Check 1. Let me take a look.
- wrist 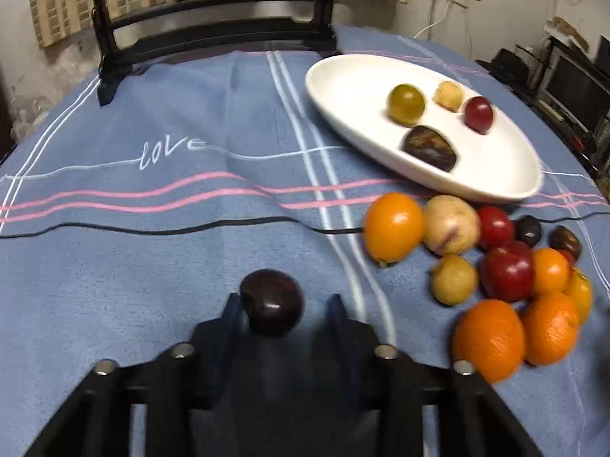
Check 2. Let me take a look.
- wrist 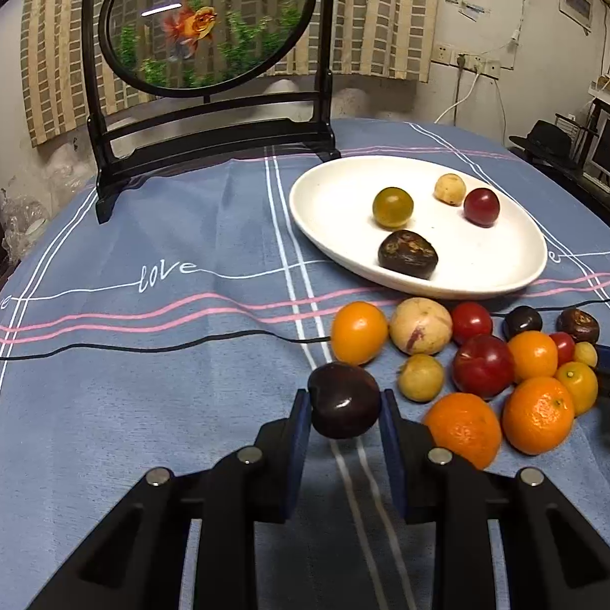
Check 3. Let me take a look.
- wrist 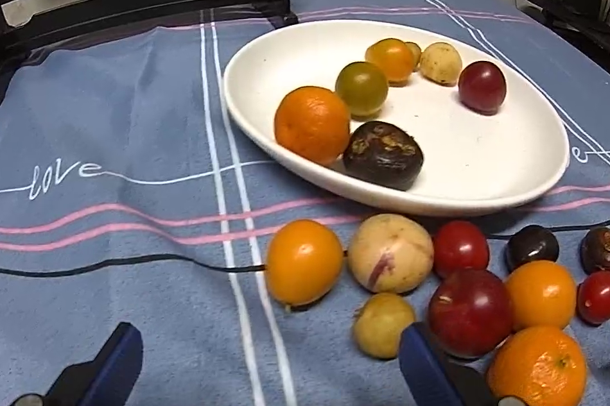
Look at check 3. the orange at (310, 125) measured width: 4 centimeters.
